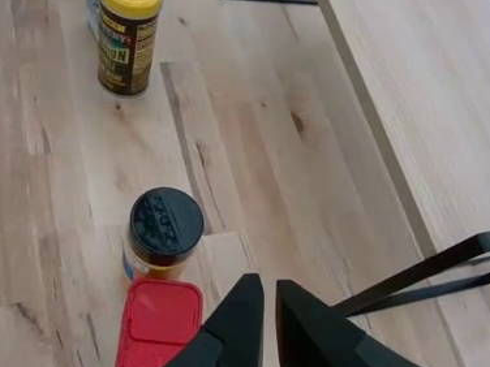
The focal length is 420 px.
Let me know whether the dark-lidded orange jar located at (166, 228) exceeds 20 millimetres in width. yes
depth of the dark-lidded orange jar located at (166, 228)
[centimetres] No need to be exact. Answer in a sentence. Along the camera's viewing axis, the dark-lidded orange jar located at (166, 228) is 25 centimetres out.
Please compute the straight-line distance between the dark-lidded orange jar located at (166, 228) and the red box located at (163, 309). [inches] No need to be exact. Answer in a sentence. In the real scene, the dark-lidded orange jar located at (166, 228) and the red box located at (163, 309) are separated by 2 inches, point to point.
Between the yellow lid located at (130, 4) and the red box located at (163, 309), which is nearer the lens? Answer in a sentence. Between the yellow lid located at (130, 4) and the red box located at (163, 309), the nearer to the camera turns out to be the red box.
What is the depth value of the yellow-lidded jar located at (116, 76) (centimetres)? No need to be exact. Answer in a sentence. In this image, the depth of the yellow-lidded jar located at (116, 76) is roughly 39 centimetres.
